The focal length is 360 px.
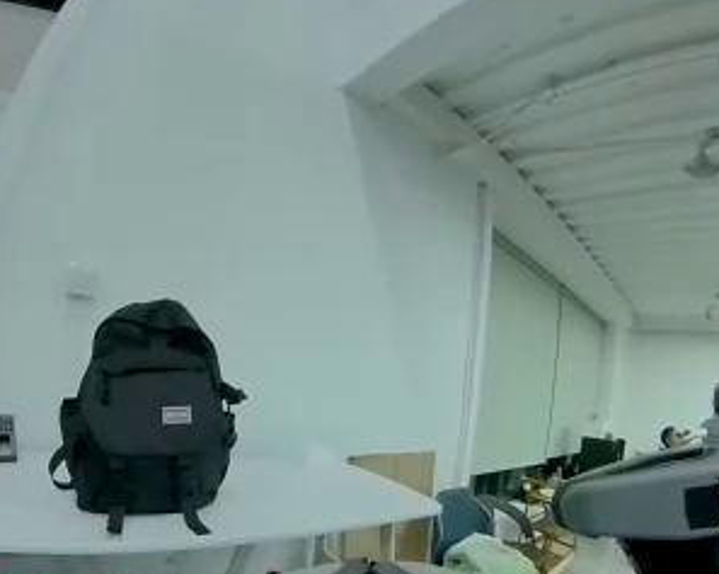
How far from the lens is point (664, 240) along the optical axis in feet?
9.30

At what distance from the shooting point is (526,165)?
250.6 cm

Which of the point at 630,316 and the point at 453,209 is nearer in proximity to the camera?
the point at 453,209

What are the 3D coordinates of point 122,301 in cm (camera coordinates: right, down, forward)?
(-73.8, 1.2, 104.8)

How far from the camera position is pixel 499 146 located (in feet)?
7.79

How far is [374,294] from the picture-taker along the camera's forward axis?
1723 millimetres

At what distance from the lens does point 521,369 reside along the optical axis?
290.7 cm

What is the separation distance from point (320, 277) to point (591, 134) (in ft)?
6.13

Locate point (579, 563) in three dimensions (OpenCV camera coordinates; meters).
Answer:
(1.962, 2.265, 2.247)

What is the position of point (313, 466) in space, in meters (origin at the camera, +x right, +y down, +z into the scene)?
(-0.151, 0.563, 1.055)

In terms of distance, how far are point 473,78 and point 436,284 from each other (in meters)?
1.14

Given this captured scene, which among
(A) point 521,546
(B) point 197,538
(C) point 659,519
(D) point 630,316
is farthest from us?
(D) point 630,316

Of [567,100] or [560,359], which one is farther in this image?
[560,359]

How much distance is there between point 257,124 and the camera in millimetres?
1463

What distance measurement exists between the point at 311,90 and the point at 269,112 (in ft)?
0.89

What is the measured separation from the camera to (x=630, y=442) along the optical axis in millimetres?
3611

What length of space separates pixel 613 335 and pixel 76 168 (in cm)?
554.1

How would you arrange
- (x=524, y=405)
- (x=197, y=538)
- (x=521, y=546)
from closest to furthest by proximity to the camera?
(x=197, y=538), (x=521, y=546), (x=524, y=405)

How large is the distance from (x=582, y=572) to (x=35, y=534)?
11.330ft

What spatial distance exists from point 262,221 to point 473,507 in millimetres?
1763

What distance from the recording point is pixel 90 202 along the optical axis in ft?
3.39

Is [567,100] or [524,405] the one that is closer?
[567,100]

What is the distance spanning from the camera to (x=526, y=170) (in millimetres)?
2551
